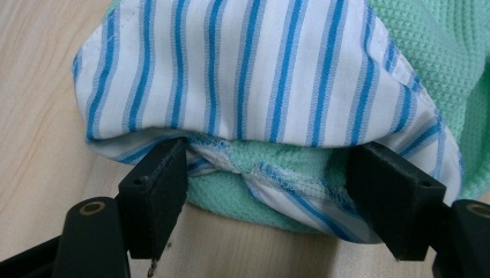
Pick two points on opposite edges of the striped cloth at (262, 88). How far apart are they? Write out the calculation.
Physical size: about 12.5 cm
Opposite edges: (96, 31), (459, 157)
Size in the image = sqrt((459 - 96)^2 + (157 - 31)^2) = 384 px
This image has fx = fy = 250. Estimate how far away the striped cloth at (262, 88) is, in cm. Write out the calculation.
Distance from the camera = focal length * physical size / size in the image = 250 * 12.5 / 384 = 8.1 cm
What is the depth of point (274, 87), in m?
0.074
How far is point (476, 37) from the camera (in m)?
0.094
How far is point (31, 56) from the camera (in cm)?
11.9
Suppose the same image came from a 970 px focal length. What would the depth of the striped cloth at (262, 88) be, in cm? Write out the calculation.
Distance from the camera = focal length * physical size / size in the image = 970 * 12.5 / 384 = 31.6 cm
